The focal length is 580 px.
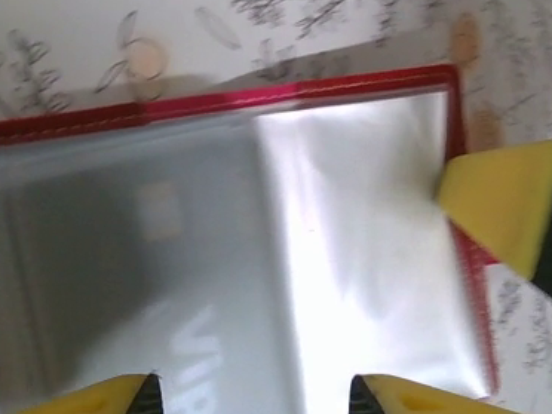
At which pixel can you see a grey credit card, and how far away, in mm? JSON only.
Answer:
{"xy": [138, 278], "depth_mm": 114}

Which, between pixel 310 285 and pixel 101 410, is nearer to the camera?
pixel 101 410

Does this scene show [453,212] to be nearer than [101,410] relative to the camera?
No

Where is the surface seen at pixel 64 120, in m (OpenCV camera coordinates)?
(-0.042, -0.017, 0.112)

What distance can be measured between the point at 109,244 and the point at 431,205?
0.100 m

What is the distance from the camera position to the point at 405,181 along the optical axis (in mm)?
166

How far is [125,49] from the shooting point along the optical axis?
0.121 m

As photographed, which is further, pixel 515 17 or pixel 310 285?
pixel 515 17

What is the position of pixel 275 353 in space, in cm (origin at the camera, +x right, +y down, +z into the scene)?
(0.0, 3.5, 13.9)

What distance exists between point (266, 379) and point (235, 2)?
91 mm

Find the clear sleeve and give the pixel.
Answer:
(361, 218)

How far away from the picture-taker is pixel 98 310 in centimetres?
11.0

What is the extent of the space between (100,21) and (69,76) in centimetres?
1.4

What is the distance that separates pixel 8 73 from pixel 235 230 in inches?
2.22

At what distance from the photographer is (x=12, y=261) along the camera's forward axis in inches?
3.97

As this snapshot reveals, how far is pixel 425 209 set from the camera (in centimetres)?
17.1

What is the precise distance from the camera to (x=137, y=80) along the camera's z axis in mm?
123

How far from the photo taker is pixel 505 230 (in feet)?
0.485

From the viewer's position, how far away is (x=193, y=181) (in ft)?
0.399
